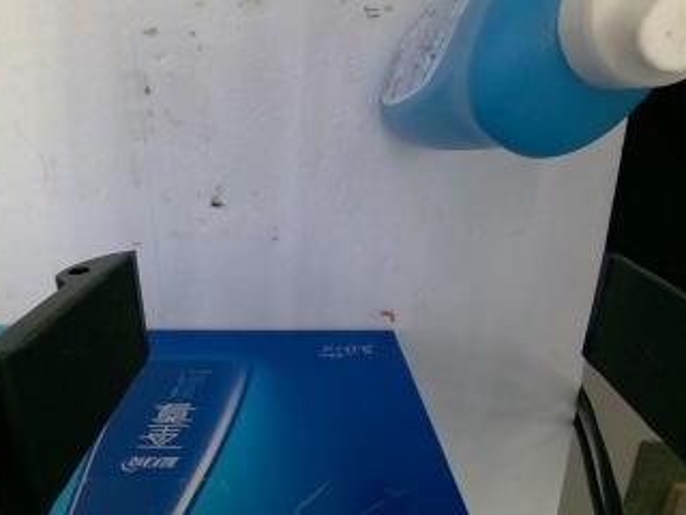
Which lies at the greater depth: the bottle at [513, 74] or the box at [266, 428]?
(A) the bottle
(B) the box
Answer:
(B)
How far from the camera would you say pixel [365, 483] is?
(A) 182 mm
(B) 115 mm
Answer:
(A)
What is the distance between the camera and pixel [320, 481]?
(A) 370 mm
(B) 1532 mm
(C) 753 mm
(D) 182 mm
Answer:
(D)
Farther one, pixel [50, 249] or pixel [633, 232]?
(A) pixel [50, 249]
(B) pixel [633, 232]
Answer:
(B)
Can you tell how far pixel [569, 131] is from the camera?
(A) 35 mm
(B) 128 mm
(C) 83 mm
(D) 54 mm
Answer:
(B)
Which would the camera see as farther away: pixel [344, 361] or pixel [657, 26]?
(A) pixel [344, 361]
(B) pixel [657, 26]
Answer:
(A)
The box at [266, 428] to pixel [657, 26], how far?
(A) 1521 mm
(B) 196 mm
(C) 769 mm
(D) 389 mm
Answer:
(B)
